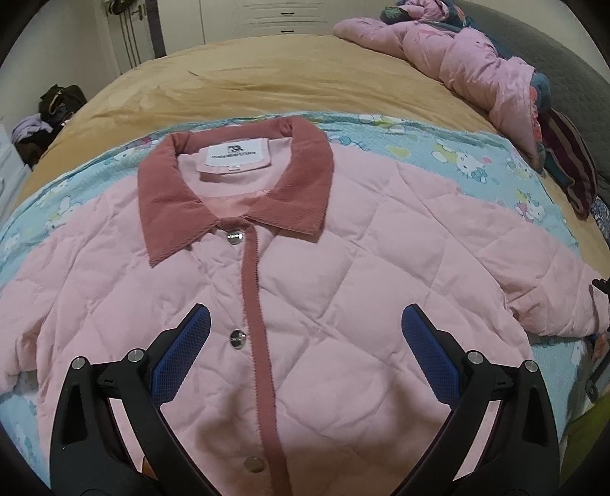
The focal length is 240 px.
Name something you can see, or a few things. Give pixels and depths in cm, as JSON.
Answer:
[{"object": "teal cartoon-print sheet", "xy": [450, 149], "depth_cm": 34.4}, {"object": "pink quilted jacket", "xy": [343, 275], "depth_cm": 18.8}, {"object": "rose placket", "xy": [254, 298], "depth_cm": 17.6}, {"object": "bed", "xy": [290, 80], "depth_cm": 46.4}]

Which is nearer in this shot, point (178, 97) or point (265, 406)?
point (265, 406)

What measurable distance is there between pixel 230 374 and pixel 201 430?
5.3 centimetres

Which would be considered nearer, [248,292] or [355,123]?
[248,292]

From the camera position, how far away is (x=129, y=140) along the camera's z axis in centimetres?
33.0

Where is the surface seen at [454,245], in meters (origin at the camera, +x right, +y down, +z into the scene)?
(0.150, 0.002, 0.199)

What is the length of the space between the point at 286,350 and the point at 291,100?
42.2 cm

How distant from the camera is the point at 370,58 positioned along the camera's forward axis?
2.367 feet

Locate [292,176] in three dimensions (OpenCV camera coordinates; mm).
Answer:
(-12, -68, 233)

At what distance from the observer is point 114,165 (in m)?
0.288

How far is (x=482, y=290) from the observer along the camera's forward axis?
16.7cm

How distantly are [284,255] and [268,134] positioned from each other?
181mm

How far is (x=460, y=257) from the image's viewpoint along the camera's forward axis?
0.191 meters

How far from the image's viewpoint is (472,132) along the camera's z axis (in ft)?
1.288

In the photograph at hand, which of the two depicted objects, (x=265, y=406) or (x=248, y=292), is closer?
(x=265, y=406)

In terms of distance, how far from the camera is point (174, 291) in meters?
0.174

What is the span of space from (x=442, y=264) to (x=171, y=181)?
28.2 centimetres

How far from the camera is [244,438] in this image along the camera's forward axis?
116 mm
